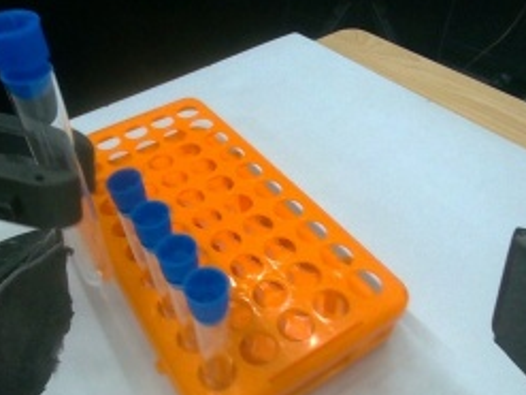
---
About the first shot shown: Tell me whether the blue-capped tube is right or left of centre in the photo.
Left.
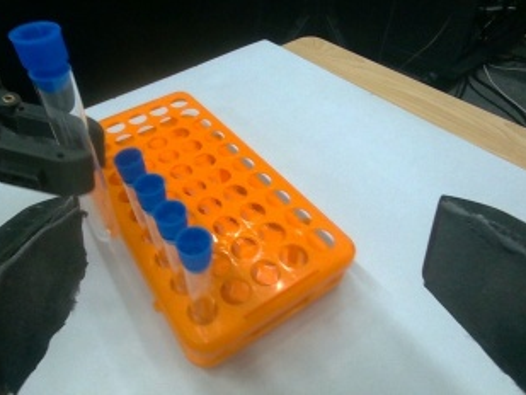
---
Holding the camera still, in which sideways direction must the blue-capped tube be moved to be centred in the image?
Right.
